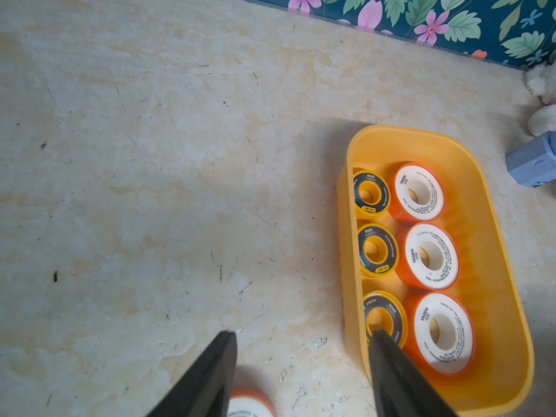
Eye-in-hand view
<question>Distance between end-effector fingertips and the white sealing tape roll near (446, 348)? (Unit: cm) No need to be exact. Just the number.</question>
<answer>21</answer>
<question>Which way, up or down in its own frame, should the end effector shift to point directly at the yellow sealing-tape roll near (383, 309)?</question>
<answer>down</answer>
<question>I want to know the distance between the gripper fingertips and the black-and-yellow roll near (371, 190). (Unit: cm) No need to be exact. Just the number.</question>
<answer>21</answer>
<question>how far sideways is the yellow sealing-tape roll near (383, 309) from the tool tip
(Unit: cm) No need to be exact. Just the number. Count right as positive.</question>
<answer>8</answer>
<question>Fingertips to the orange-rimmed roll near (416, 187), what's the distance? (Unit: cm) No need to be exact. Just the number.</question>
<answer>24</answer>
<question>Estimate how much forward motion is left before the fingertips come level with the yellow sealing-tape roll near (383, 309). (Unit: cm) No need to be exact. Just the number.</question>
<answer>10</answer>
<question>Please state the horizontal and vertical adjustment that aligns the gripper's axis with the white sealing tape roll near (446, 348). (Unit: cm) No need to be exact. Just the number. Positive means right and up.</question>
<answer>14, -13</answer>
